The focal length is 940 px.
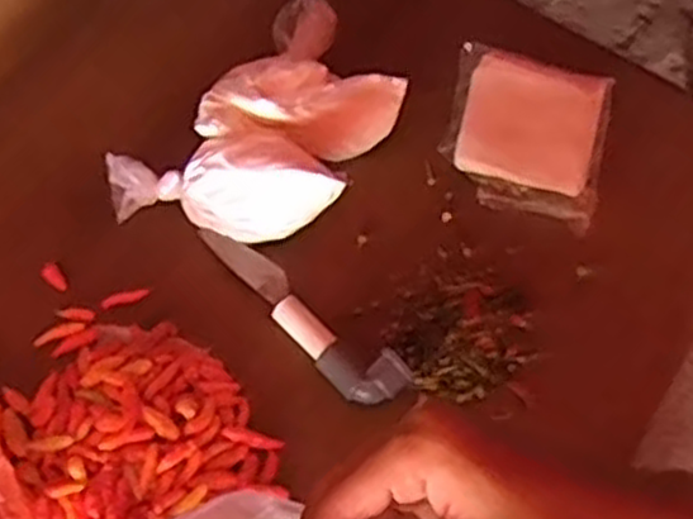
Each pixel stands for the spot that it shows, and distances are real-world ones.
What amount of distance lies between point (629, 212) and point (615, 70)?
14.0 centimetres

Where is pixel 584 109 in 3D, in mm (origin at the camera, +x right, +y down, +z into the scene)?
(199, -125, 791)

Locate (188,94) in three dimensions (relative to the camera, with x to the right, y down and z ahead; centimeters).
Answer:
(-13.7, -14.3, 80.8)

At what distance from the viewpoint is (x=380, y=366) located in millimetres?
683

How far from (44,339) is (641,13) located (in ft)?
4.731

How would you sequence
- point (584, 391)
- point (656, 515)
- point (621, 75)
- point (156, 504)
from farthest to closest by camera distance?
point (621, 75) > point (584, 391) > point (156, 504) > point (656, 515)

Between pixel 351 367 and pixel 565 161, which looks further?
pixel 565 161

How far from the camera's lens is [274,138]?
72.1 cm

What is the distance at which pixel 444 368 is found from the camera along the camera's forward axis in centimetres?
70.3

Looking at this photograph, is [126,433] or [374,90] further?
[374,90]

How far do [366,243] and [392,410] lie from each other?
139mm

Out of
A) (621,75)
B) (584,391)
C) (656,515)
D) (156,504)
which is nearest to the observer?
(656,515)

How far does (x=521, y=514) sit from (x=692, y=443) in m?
1.229

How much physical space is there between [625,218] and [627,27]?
3.748ft

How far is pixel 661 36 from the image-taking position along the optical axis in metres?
1.782

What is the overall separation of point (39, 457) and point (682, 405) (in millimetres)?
1112

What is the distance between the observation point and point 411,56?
2.776 ft

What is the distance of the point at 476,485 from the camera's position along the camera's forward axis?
1.060ft

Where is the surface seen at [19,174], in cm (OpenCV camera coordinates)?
(-28.0, -7.3, 79.2)

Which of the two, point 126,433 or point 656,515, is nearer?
point 656,515

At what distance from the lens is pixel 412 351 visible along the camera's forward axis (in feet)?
2.337

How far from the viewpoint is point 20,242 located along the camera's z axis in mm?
749

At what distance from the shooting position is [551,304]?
739 millimetres
